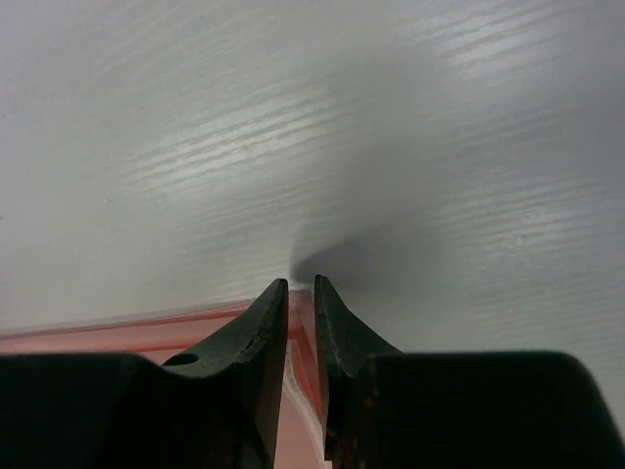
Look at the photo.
i need the depth for the spot at [305, 346] -> 0.169 meters
What's the distance to the spot at [375, 68] from the camera position? -> 0.126 meters
Work out how far the spot at [296, 132] is from the camera's viewpoint. -> 0.139 meters
How far is the spot at [558, 327] from me, looking through this camera? -> 0.144 meters
Depth of the spot at [311, 35] from the viewer? -> 0.127 meters
